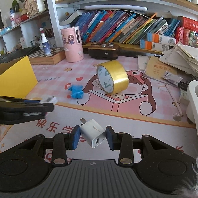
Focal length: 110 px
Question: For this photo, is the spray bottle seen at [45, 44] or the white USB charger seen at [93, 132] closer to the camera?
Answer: The white USB charger.

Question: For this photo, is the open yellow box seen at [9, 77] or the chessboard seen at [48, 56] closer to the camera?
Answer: The open yellow box.

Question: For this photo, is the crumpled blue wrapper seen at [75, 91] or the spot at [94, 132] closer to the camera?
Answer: The spot at [94, 132].

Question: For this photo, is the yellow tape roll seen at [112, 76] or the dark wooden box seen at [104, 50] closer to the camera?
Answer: The yellow tape roll.

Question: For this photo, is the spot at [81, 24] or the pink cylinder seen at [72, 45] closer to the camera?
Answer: The pink cylinder seen at [72, 45].

